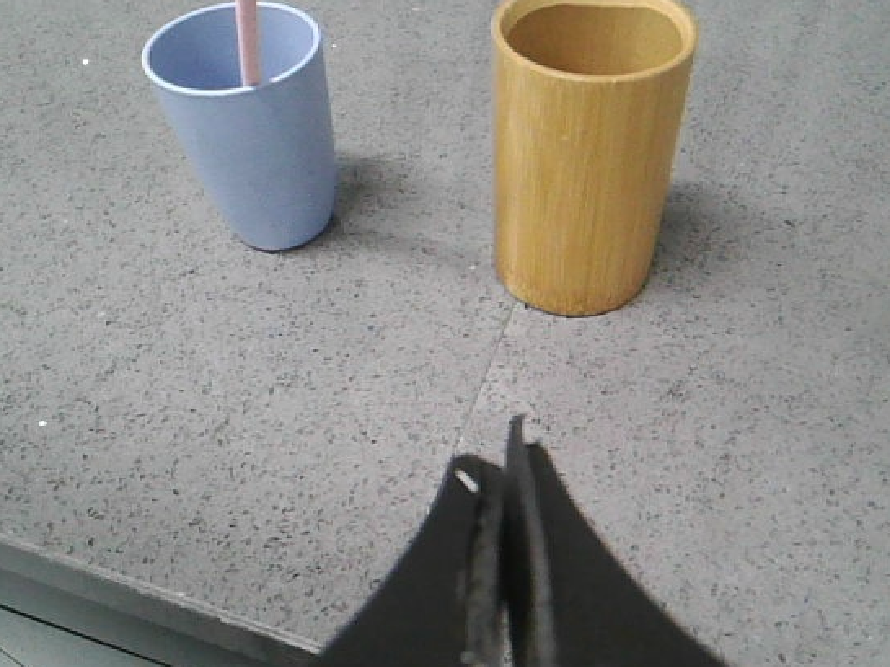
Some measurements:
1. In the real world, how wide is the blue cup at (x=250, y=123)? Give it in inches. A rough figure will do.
3
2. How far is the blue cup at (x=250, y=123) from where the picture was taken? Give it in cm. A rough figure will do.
35
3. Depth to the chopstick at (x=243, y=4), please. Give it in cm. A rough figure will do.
30
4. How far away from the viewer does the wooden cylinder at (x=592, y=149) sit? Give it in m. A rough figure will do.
0.32
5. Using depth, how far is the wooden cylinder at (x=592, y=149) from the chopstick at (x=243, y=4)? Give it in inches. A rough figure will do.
6
